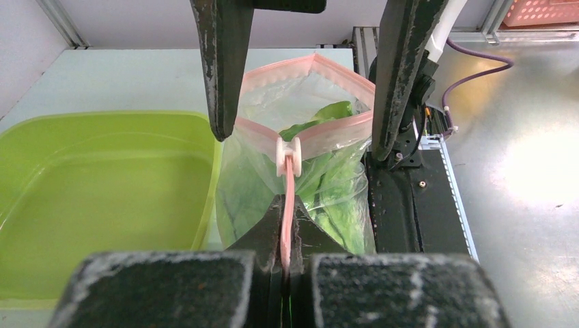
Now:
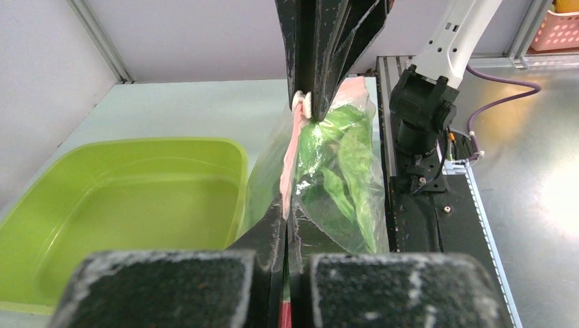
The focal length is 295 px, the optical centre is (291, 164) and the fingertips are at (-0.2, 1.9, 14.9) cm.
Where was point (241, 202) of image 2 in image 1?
[215, 180]
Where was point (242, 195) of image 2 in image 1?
[216, 172]
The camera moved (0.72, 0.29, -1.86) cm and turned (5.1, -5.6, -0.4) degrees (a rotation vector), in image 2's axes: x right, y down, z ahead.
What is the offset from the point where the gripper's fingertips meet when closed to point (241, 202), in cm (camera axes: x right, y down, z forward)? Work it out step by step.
Match in image 1: (215, 180)
Lens distortion: small
With the camera's turn undone = (215, 180) rotated by (-5.1, 5.6, 0.4) degrees = (244, 206)
Disparity in y = 206 - 202 = 4 px, too small to triangulate
Depth ≈ 39.9 cm
Right of the camera = (x - centre x) * depth / focal length = (241 - 291) * 39.9 / 295 = -6.8 cm
Down from the camera = (y - centre y) * depth / focal length = (202 - 164) * 39.9 / 295 = 5.1 cm
From the fingertips = (right, down, depth) - fingertips = (-6.8, 5.1, 39.9) - (-0.2, 1.9, 14.9) = (-6.6, 3.2, 25.0) cm
Is that point where the fingertips would close? no
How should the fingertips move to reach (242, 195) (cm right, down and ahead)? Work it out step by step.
Match in image 1: (216, 172)
Lens distortion: small
With the camera's turn undone = (216, 172) rotated by (-5.1, 5.6, 0.4) degrees = (246, 198)
Disparity in x = 246 - 242 = 4 px, too small to triangulate
Depth ≈ 40.5 cm
Right of the camera = (x - centre x) * depth / focal length = (242 - 291) * 40.5 / 295 = -6.7 cm
Down from the camera = (y - centre y) * depth / focal length = (195 - 164) * 40.5 / 295 = 4.3 cm
From the fingertips = (right, down, depth) - fingertips = (-6.7, 4.3, 40.5) - (-0.2, 1.9, 14.9) = (-6.5, 2.4, 25.6) cm
Is that point where the fingertips would close? no
